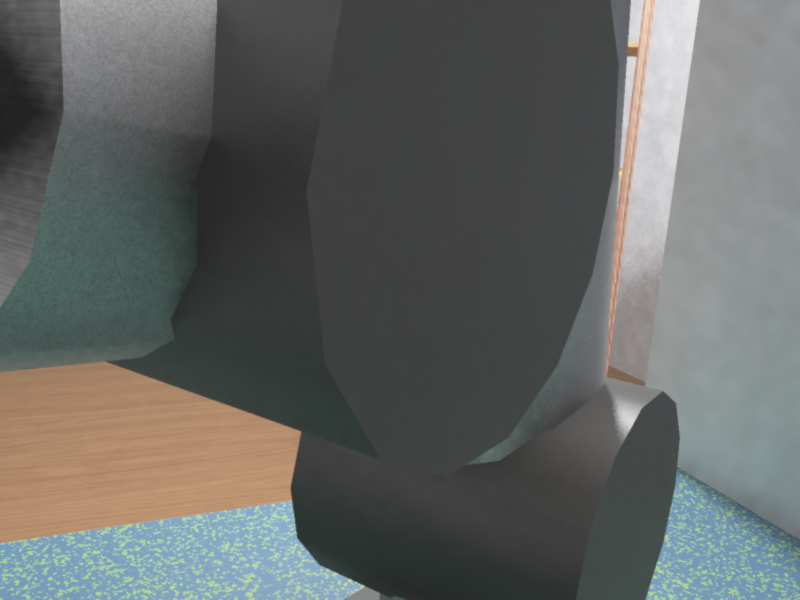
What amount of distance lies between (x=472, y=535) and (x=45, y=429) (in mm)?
2262

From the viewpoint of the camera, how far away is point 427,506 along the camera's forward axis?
266mm

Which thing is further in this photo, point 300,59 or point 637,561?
point 637,561

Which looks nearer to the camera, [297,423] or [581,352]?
[297,423]

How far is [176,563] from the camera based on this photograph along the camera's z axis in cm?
43.8

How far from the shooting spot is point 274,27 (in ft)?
0.325

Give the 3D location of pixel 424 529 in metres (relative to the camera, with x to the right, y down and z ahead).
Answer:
(0.008, 0.075, 0.266)

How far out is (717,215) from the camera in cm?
55.8

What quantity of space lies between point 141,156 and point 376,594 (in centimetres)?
30.5

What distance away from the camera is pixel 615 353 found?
10.316ft

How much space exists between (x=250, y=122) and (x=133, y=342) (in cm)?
4.0

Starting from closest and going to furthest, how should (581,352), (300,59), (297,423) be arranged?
(300,59)
(297,423)
(581,352)

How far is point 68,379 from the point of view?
2.653 meters

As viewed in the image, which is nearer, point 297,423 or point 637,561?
point 297,423

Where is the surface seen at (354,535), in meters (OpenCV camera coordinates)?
(-0.016, 0.083, 0.285)

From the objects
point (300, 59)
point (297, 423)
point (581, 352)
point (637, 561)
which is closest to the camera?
point (300, 59)

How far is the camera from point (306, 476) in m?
0.293

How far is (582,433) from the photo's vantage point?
254 millimetres

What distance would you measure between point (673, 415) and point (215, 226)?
23.3 centimetres

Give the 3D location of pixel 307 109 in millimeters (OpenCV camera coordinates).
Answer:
(-11, -22, 95)

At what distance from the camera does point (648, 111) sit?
2.926 metres

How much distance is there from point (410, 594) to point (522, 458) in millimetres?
69

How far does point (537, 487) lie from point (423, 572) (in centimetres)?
5.3
